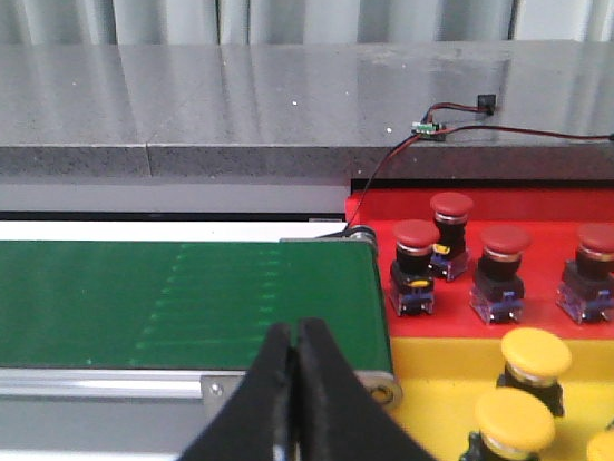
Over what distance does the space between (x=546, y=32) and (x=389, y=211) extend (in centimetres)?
74.6

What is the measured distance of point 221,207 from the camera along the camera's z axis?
62.8 cm

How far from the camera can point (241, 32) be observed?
1122 millimetres

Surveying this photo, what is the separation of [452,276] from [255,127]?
0.913 ft

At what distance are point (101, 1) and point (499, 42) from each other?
2.658ft

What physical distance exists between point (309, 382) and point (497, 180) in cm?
55.8

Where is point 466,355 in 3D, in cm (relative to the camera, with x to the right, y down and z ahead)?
(11.3, 8.9, 39.9)

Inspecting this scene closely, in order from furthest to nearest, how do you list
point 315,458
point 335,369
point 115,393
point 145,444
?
1. point 145,444
2. point 115,393
3. point 335,369
4. point 315,458

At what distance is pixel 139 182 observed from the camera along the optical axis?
0.610m

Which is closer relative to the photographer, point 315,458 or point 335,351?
point 315,458

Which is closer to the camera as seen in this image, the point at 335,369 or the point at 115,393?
the point at 335,369

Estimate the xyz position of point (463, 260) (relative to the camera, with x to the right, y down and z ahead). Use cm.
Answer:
(14.2, 2.7, 50.8)

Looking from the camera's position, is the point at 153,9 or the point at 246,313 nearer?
the point at 246,313

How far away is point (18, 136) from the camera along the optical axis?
0.605m

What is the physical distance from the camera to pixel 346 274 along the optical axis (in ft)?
1.322

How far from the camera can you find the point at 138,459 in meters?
0.346

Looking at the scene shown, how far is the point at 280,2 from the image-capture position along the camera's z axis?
1116 millimetres

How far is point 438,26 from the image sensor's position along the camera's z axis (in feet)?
3.732

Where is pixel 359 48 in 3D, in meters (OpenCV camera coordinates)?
(0.102, -0.355, 1.065)

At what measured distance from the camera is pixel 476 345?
0.397 meters

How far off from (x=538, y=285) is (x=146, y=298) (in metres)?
0.342

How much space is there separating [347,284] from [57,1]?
105.8 cm

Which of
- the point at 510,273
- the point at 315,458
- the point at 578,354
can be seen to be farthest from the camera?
the point at 510,273
